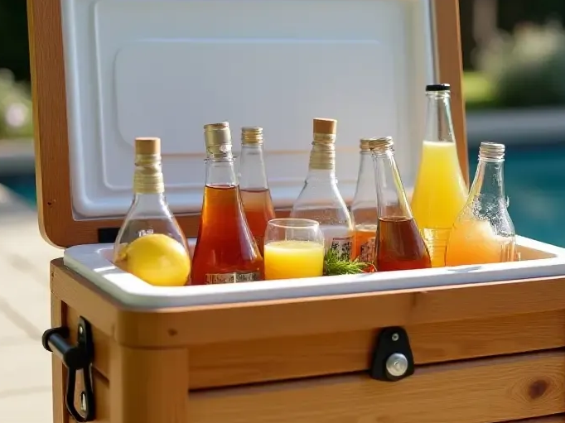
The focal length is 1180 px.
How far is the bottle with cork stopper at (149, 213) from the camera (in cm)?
167.9
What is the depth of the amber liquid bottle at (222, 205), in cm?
170.3
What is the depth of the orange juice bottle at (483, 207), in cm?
177.9
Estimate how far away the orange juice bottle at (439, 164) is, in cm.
191.7
